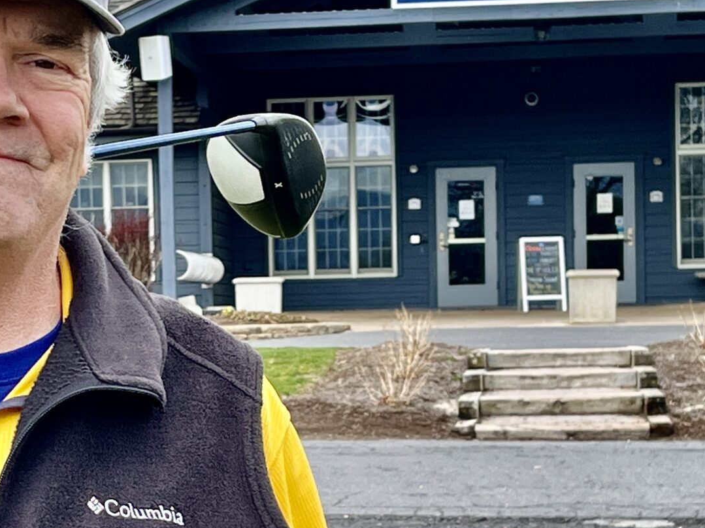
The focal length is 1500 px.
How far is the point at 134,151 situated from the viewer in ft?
7.40

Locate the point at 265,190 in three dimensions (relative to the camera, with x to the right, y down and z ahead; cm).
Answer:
(-14, -12, 244)

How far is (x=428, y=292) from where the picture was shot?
781 inches

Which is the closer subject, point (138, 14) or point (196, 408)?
point (196, 408)

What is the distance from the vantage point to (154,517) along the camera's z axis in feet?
6.14

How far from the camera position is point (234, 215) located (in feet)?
67.5

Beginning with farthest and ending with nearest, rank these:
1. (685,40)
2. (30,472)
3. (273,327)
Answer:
(685,40) > (273,327) > (30,472)

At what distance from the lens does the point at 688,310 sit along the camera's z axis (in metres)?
17.5

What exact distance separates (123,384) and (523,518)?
6.14 m

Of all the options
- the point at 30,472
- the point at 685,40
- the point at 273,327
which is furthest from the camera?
the point at 685,40

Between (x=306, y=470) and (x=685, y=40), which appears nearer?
(x=306, y=470)

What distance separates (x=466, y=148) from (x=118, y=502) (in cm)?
1795

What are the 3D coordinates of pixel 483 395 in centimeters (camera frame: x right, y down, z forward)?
(95, 96, 1116)

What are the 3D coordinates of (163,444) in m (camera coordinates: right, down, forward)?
(-0.24, 0.24, 1.93)

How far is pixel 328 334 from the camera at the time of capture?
15435 mm

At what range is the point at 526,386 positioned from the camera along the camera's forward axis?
11552mm

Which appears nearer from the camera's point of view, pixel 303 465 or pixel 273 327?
pixel 303 465

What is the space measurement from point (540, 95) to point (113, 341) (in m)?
18.0

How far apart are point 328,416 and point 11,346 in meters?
8.80

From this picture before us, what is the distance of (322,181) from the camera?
2.55 metres

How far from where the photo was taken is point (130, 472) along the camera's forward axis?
1884 millimetres

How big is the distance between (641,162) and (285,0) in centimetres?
509

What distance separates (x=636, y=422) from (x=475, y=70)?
32.4 feet
